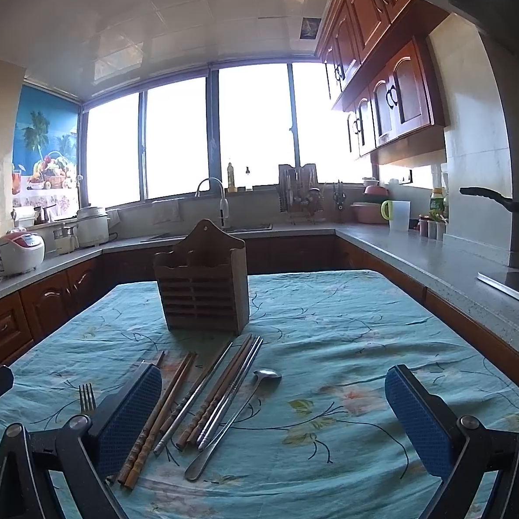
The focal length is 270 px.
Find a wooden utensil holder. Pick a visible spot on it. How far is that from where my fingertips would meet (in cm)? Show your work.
Where the fingertips would meet: at (273, 361), depth: about 12.9 cm
Wooden utensil holder: at (201, 278), depth: about 41.4 cm
Forward = object depth - fingertip depth = 41.4 - 12.9 = 28.5 cm
Right of the fingertips: about -11.1 cm
Down from the fingertips: about -5.1 cm
Distance = sqrt(forward^2 + right^2 + down^2) = sqrt(28.5^2 + (-11.1)^2 + (-5.1)^2) = 31.0 cm
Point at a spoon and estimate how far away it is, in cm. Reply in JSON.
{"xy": [196, 467], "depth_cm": 18.7}
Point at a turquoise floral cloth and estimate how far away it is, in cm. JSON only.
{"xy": [317, 469], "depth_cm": 18.2}
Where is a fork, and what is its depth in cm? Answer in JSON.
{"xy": [87, 400], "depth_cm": 25.7}
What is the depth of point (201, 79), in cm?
175.4
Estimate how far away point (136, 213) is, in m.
1.901
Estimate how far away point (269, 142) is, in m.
1.929
